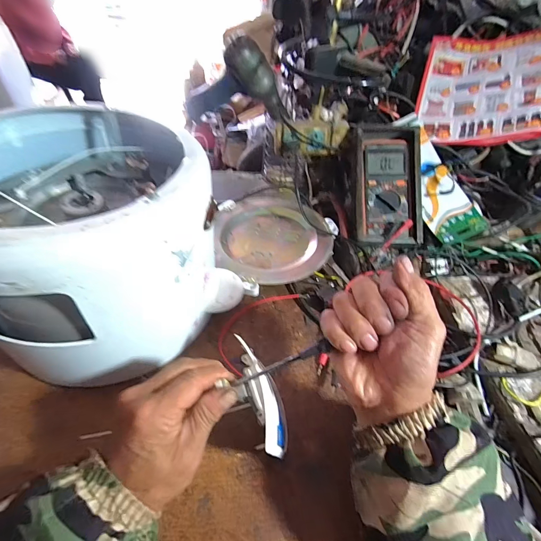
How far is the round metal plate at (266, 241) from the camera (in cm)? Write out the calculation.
Endpoints: (214, 240), (333, 240)
Real span ≈ 20.5 cm
Apparent span = 333 - 214 = 119 px
Focal length ≈ 300 px
Distance = focal length × real span / apparent span = 300 × 20.5 / 119 = 51.7 cm
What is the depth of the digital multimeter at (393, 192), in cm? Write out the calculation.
Endpoints: (394, 126), (398, 245)
Real span ≈ 20.6 cm
Apparent span = √((398 - 394)² + (245 - 126)²) = 119 px
Distance = focal length × real span / apparent span = 300 × 20.6 / 119 = 51.9 cm
